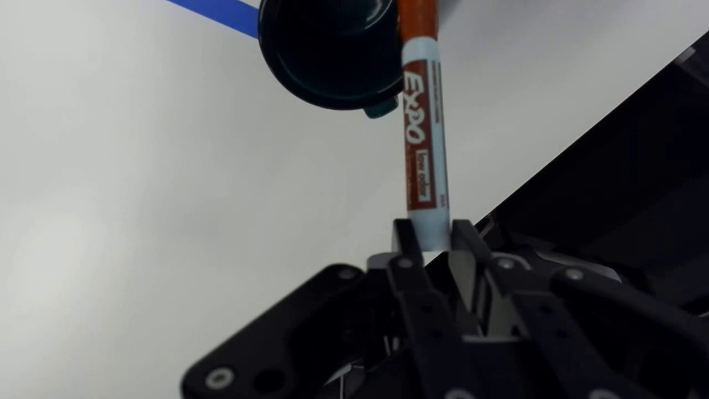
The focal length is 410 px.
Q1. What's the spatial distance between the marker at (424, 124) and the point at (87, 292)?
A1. Estimated: 0.639 m.

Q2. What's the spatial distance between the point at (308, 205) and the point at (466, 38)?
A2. Estimated: 0.260 m.

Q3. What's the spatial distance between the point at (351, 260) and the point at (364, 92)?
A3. Estimated: 0.371 m.

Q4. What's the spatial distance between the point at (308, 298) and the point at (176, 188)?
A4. Estimated: 0.396 m.

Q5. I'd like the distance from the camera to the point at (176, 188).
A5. About 0.454 m.

